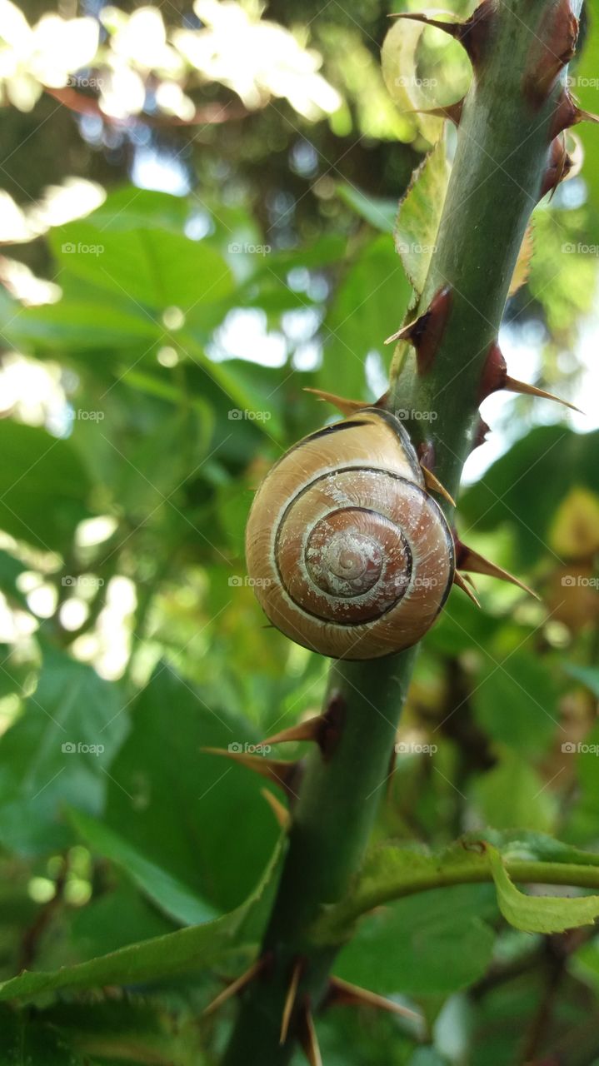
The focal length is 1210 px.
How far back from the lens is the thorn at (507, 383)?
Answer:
10.2 cm.
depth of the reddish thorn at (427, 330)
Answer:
10.0 cm.
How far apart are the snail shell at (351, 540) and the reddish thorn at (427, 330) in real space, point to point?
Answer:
2.0 cm.
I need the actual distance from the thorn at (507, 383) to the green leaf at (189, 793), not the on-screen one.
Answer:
6.9 cm.
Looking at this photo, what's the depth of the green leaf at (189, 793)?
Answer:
14.6 cm.
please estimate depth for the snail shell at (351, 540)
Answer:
10.8 cm.
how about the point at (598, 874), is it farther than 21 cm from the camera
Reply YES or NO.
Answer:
NO.
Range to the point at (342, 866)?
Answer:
11.5 cm.
